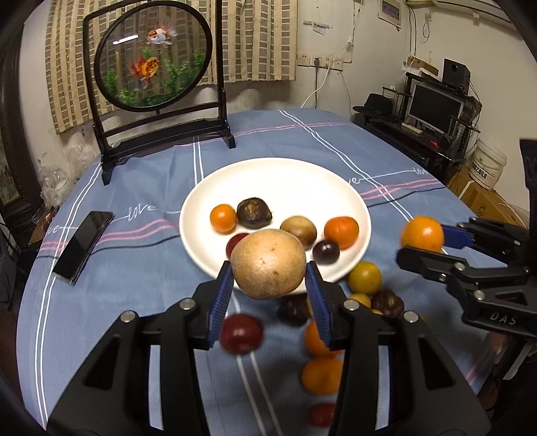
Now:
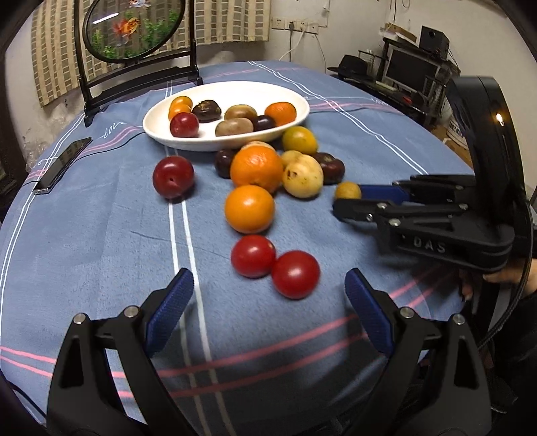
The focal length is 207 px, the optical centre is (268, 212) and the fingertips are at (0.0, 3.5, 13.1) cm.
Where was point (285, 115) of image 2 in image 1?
[348, 237]
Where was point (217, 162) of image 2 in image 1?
[285, 314]
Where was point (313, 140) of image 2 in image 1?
[378, 276]
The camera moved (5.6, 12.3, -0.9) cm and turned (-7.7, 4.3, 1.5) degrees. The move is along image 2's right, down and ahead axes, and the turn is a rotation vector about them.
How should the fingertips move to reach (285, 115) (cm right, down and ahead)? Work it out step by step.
In image 1: (348, 237)
Lens distortion: too large to triangulate
Estimated depth ≈ 24.9 cm
Right of the camera ≈ 2.2 cm
Down from the camera ≈ -12.7 cm
Offset = (right, down, depth) - fingertips = (2.2, -12.7, 24.9) - (0.0, 3.5, 13.1) = (2.2, -16.2, 11.8) cm
Would the fingertips close on that exact spot? no
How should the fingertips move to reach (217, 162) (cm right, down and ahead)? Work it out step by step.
In image 1: (285, 314)
Lens distortion: too large to triangulate
Estimated depth ≈ 19.7 cm
Right of the camera ≈ -5.0 cm
Down from the camera ≈ -5.0 cm
Offset = (right, down, depth) - fingertips = (-5.0, -5.0, 19.7) - (0.0, 3.5, 13.1) = (-5.0, -8.5, 6.6) cm
Would the fingertips close on that exact spot? no
